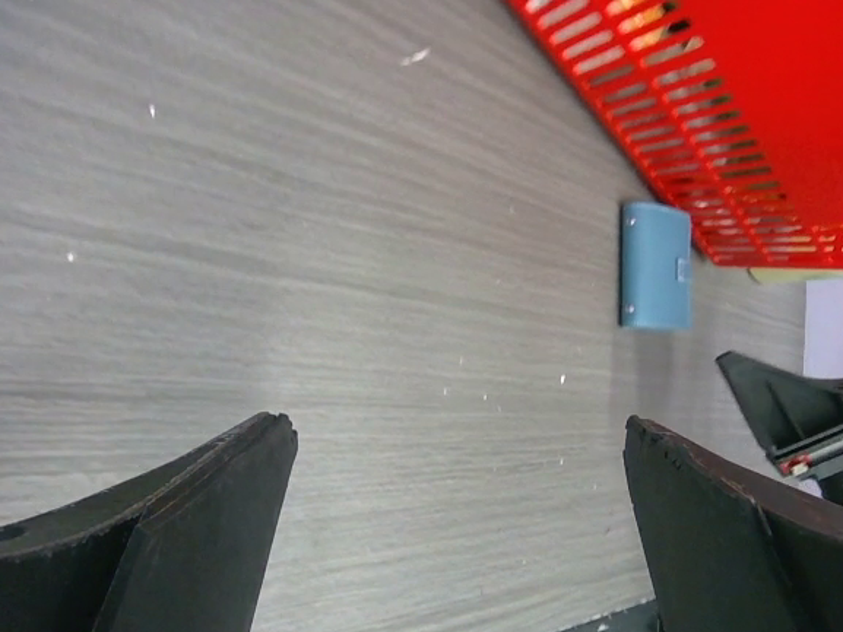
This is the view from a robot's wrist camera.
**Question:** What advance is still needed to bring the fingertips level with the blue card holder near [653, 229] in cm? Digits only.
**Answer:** 30.1

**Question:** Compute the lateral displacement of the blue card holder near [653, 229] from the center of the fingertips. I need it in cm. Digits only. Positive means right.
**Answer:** 16.0

